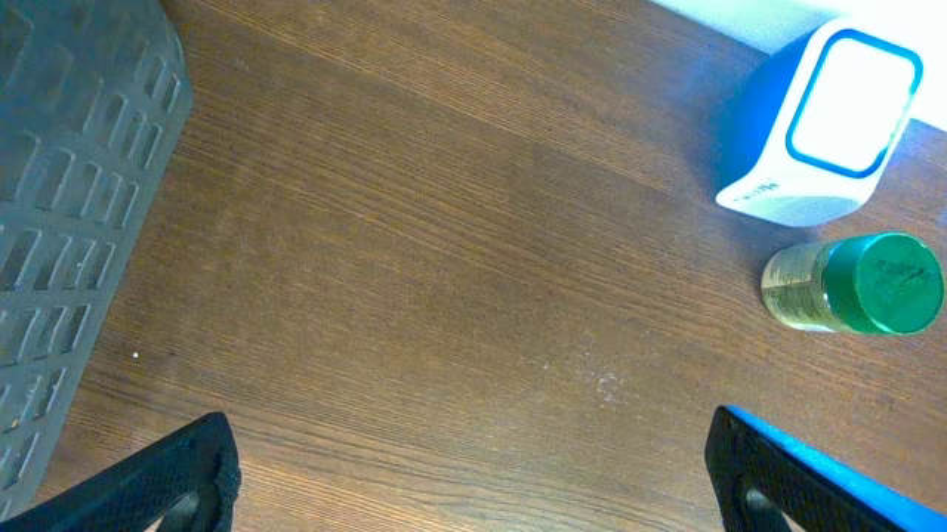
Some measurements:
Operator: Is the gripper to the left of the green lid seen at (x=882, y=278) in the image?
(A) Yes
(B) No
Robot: A
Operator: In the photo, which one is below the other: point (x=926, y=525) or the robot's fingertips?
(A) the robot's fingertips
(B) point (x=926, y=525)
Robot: B
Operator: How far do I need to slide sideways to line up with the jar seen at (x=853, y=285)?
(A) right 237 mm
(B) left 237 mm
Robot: A
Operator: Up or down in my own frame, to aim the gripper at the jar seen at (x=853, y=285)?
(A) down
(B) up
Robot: A
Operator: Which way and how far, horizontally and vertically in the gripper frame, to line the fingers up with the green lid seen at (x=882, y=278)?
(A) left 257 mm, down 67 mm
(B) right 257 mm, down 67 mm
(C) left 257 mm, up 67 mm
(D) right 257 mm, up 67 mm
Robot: B
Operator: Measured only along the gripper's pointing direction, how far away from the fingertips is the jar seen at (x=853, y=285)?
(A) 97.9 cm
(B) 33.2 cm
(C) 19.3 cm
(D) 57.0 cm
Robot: C
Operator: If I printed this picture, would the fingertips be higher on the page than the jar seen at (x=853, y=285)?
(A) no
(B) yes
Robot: A
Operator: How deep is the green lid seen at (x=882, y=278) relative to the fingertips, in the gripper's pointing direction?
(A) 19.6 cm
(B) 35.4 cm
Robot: A
